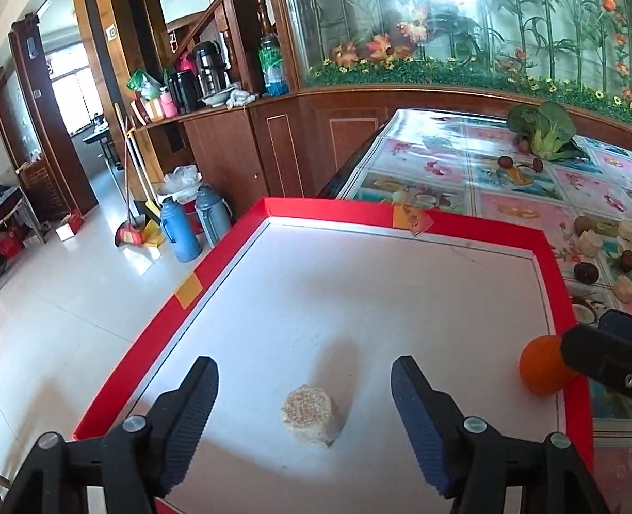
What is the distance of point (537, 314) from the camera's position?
0.183m

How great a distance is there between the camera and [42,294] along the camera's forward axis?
164.0 cm

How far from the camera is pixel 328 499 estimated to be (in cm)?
11.4

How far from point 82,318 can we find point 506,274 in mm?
1884

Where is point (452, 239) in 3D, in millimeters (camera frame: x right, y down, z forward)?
(116, -16, 252)

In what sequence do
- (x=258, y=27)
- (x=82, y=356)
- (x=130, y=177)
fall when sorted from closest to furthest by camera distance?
(x=82, y=356) → (x=258, y=27) → (x=130, y=177)

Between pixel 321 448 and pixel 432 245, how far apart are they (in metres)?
0.186

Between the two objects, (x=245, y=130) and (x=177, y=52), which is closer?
(x=245, y=130)

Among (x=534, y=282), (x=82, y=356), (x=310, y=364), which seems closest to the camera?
(x=310, y=364)

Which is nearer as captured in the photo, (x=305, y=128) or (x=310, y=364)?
(x=310, y=364)

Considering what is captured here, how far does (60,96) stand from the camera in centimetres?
267.8

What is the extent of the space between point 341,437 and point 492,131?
0.623 meters

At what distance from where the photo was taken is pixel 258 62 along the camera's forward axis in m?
1.335

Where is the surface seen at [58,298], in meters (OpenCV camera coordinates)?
(-1.697, 0.234, 1.577)

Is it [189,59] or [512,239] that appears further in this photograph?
[189,59]

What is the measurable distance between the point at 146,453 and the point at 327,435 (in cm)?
9.0

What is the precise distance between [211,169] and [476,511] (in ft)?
5.706

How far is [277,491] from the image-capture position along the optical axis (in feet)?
0.393

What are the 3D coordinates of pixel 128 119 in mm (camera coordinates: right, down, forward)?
(-1131, -866, 1570)

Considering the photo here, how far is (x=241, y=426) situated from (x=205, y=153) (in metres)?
1.612

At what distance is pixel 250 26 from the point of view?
1243 mm

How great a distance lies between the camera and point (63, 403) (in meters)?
0.946

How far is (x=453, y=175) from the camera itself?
387 mm
